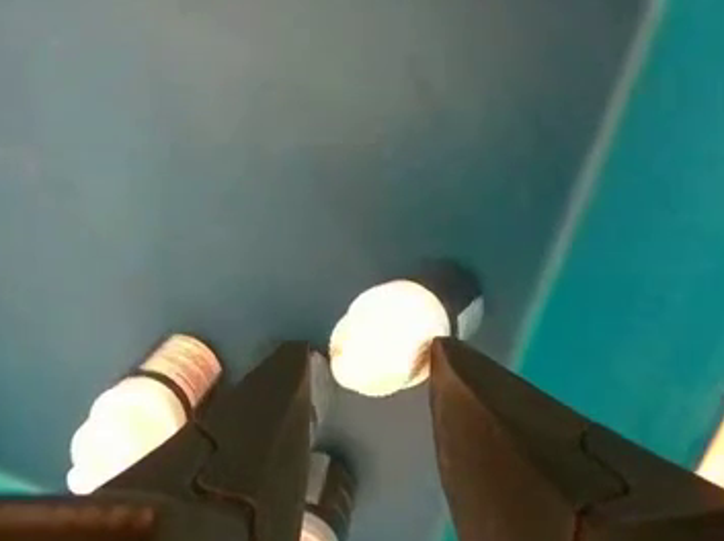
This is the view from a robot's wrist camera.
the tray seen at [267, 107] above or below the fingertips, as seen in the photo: Above
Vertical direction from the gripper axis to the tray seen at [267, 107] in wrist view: Up
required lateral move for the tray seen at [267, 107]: Left
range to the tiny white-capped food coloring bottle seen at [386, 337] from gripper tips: 0.6 centimeters
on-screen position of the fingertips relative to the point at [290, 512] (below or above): Above
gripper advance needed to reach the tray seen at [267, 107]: 4.7 centimeters
